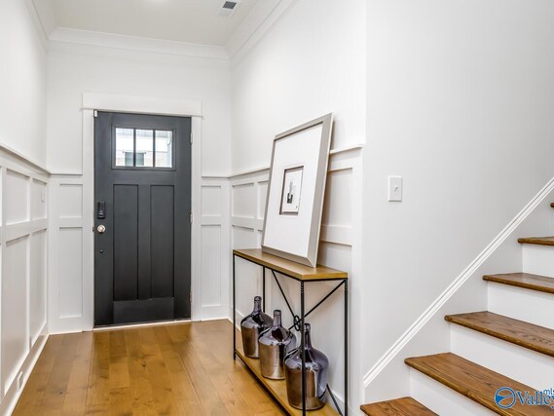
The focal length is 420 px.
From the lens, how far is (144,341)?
11.0 feet

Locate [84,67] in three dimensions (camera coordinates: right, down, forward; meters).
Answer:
(-1.70, -1.23, 3.65)

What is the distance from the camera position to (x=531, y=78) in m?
2.30

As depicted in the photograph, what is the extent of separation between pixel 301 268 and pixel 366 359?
1.70 ft

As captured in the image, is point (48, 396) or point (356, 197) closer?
point (356, 197)

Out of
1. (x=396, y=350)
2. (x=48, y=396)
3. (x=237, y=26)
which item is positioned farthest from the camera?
(x=237, y=26)

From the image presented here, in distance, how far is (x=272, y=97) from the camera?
309 centimetres

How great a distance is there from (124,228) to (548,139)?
3.23 metres

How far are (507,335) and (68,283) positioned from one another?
3.33 meters

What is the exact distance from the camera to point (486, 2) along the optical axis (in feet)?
7.18

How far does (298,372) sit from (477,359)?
830mm

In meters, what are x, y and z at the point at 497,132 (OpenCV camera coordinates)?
(1.14, -0.39, 2.22)

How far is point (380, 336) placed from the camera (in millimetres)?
1996

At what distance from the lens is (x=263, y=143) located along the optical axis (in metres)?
3.27

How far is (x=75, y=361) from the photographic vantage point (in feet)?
9.56

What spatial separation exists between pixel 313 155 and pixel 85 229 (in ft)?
7.76

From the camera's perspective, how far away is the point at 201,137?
4010 mm

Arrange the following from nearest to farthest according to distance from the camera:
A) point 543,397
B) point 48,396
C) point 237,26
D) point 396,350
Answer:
point 543,397 → point 396,350 → point 48,396 → point 237,26

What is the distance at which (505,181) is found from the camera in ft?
7.34

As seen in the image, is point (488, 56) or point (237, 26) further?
point (237, 26)

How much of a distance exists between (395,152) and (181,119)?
2.50m

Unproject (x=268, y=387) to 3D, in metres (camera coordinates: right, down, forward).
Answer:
(-0.05, 1.01, 2.39)

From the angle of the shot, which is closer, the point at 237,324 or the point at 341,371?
the point at 341,371
